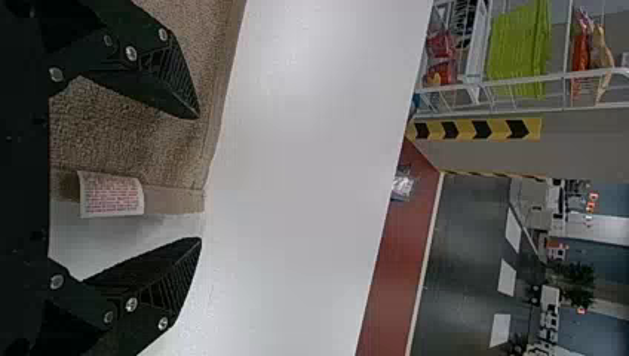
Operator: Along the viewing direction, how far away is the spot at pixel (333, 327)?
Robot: 33.8 cm.
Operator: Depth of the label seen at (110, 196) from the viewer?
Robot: Around 15.8 cm.
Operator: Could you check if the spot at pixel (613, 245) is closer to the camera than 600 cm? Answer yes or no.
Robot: no
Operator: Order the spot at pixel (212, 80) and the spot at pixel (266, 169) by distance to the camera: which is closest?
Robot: It's the spot at pixel (212, 80).
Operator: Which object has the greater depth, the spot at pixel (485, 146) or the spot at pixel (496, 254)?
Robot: The spot at pixel (496, 254) is deeper.
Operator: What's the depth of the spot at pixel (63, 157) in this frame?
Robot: Around 15.2 cm.
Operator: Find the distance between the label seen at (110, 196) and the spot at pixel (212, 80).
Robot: Roughly 9.5 cm in a straight line.
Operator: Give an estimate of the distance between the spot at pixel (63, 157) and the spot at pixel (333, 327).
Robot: Looks like 28.6 cm.
